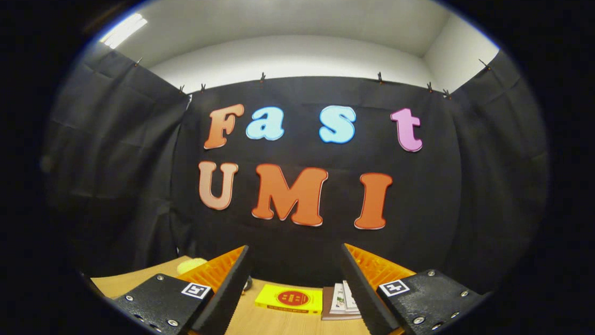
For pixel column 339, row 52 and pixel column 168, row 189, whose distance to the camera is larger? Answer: Pixel column 339, row 52
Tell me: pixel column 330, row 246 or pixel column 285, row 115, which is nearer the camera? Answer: Pixel column 330, row 246
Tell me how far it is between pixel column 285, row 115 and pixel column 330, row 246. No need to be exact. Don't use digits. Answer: Eighty-four centimetres
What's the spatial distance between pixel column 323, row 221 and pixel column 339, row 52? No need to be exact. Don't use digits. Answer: One hundred fifty centimetres
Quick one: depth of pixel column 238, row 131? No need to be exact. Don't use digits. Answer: One hundred two centimetres
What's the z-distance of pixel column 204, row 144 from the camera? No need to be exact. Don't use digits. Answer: One hundred seven centimetres
